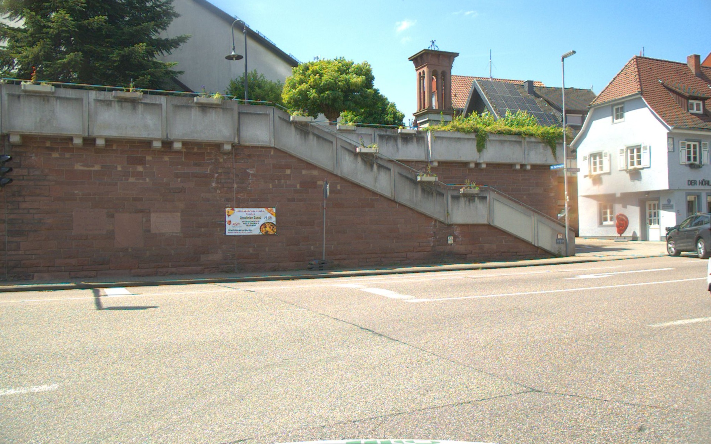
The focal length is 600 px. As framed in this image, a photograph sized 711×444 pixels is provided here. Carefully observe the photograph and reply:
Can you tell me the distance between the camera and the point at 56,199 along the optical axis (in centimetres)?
1767

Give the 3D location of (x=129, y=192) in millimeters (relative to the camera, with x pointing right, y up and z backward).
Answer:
(-7153, 772, -18471)

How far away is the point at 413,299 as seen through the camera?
36.7 feet

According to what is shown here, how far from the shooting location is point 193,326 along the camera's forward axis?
8.47 m

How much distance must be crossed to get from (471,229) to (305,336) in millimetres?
16777

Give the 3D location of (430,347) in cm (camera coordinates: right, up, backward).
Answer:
(82, -146, -706)

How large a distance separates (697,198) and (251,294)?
28.9 meters

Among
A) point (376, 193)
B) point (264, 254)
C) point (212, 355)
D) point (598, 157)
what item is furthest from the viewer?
point (598, 157)

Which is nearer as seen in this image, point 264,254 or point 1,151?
point 1,151

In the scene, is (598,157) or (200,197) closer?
(200,197)

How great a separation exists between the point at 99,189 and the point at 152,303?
8.55 meters

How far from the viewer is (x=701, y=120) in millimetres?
32514

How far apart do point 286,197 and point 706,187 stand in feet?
80.0

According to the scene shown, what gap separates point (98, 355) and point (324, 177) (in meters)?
14.8

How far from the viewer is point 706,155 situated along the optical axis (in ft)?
106

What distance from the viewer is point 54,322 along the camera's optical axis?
29.5 feet

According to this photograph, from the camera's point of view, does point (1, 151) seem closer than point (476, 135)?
Yes

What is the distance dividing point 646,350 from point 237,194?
15.2m

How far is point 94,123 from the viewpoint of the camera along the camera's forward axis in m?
17.6

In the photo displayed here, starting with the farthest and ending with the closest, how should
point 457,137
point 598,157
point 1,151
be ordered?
point 598,157
point 457,137
point 1,151

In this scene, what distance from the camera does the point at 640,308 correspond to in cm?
989

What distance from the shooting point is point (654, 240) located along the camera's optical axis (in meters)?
32.2

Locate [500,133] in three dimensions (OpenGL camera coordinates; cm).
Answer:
(636, 371, -2728)
